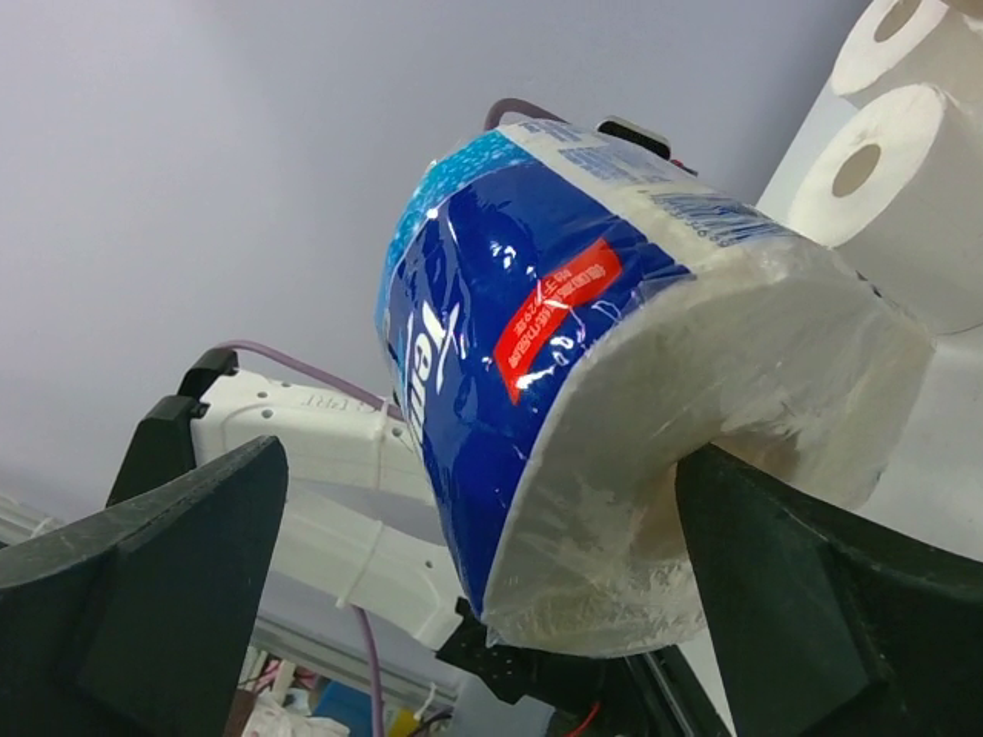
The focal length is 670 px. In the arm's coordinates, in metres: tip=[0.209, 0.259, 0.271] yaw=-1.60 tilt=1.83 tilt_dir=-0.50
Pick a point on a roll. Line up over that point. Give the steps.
Roll: at (931, 198)
Where the gripper would land: (480, 449)
Gap right in the picture ≈ 0.146 m
Gap up in the picture ≈ 0.216 m
Picture right, in the arm's axes = (cos(yaw), sin(yaw)) = (cos(-1.60), sin(-1.60)) = (-0.029, -1.000)
Picture up, in the arm's axes = (-sin(yaw), cos(yaw)) = (1.000, -0.029)
Move = gap right × picture right + gap up × picture up = 0.146 × (-0.029, -1.000) + 0.216 × (1.000, -0.029) = (0.212, -0.152) m
Target = tip + move = (0.209, 0.259) + (0.212, -0.152) = (0.421, 0.107) m
Distance to move = √(0.212² + (-0.152)²) = 0.261 m
Lined up before the move (within 0.02 m)? 0.261 ≥ 0.02, so no
